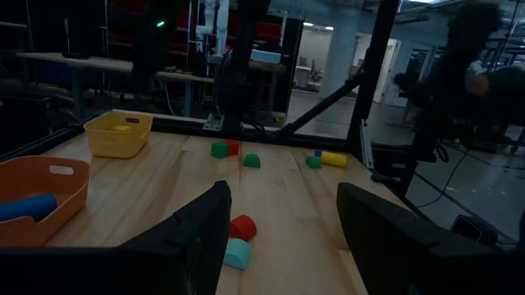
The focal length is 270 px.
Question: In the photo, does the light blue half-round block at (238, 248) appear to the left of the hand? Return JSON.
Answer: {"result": true}

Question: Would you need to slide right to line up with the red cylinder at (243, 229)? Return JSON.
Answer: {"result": false}

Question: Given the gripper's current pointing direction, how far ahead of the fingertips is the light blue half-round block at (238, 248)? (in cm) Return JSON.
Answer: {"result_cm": 16.5}

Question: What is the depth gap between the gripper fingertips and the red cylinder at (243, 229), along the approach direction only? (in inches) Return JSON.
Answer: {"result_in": 8.1}

